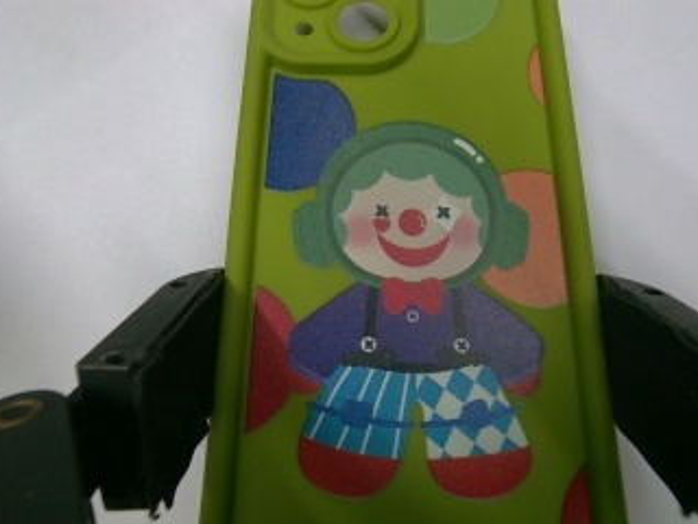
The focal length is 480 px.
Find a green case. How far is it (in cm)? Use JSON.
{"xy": [413, 407], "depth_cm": 7.7}
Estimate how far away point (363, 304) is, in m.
0.083
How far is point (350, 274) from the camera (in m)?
0.085
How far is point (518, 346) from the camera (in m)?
0.081
